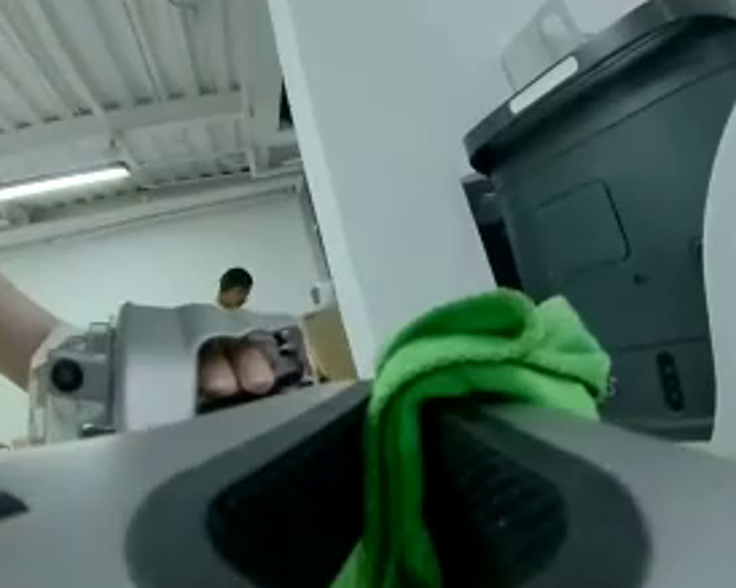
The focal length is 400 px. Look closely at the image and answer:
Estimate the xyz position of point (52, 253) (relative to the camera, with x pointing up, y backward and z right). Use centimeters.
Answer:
(24.2, -351.7, -310.2)

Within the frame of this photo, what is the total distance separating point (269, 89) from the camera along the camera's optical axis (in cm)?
246.3

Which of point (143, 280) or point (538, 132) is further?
point (143, 280)

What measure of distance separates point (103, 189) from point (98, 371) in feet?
13.966

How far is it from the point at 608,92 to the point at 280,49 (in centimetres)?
71.0

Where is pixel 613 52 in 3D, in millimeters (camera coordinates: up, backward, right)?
(283, -380, 302)

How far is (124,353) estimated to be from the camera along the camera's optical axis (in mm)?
144

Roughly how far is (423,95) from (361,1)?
253 millimetres

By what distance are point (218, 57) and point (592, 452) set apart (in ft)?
9.507

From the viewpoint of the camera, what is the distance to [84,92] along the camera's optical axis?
7.216ft

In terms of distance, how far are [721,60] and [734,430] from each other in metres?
0.473

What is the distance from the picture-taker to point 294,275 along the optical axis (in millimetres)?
3937

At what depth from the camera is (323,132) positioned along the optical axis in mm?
647

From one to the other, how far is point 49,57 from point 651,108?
113.98 inches

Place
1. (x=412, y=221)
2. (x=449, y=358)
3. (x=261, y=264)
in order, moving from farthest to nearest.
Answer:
(x=261, y=264), (x=412, y=221), (x=449, y=358)

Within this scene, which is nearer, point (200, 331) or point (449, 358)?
point (449, 358)

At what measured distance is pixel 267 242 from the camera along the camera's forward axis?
3919mm

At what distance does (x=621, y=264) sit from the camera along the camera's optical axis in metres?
0.508

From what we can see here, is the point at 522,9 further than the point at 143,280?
No

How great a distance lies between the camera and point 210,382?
16.5 centimetres

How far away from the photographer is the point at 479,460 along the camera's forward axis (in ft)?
0.282

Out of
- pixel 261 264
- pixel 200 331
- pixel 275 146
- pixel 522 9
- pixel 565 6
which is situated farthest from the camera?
pixel 261 264

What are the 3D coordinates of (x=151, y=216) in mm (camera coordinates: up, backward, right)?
(676, -3692, -2108)
